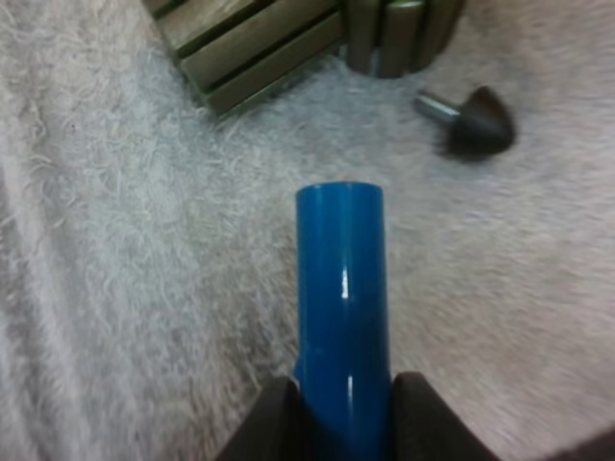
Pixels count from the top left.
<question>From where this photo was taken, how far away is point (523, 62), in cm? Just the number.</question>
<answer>17.1</answer>
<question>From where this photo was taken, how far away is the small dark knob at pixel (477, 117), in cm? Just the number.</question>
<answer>15.5</answer>
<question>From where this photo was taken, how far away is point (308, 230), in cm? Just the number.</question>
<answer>9.7</answer>
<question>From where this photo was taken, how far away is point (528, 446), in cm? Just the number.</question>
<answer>16.1</answer>
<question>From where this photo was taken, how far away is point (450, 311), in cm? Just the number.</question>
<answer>16.5</answer>
